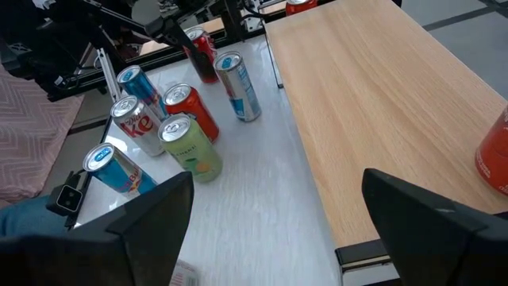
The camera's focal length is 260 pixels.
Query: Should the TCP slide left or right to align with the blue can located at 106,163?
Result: left
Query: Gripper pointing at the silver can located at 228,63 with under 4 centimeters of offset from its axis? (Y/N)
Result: N
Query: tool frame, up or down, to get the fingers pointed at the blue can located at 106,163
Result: down
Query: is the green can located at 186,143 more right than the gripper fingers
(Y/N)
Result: N
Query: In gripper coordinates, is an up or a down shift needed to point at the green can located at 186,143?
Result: down
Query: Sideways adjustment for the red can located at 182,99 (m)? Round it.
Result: 0.13 left
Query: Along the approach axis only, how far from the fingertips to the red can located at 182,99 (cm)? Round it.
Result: 34
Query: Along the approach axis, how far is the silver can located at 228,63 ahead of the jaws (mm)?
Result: 359
